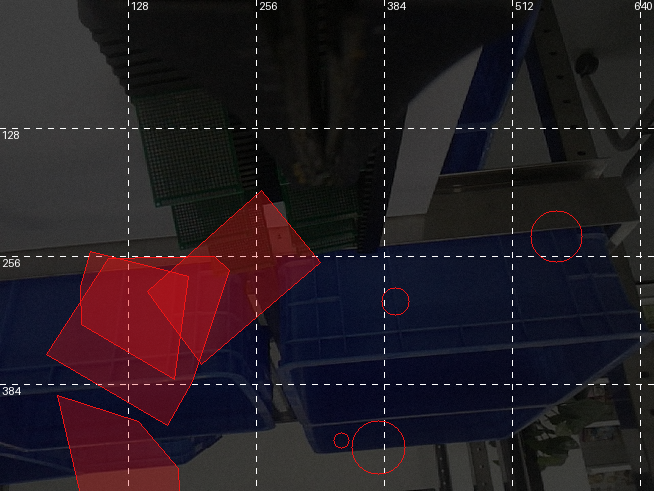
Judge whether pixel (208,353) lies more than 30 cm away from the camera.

Yes.

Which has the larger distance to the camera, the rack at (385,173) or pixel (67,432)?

Pixel (67,432).

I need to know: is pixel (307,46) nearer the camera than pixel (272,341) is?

Yes.

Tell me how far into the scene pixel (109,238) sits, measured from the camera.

61.2 cm.

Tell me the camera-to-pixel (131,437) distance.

82.7 cm.

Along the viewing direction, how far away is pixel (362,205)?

39.7 cm.

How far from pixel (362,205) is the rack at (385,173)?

5.1 cm.

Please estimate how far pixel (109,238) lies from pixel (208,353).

18.9 cm.

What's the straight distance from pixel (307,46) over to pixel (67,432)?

90.7 cm.

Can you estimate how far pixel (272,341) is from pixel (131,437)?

27.5 cm.

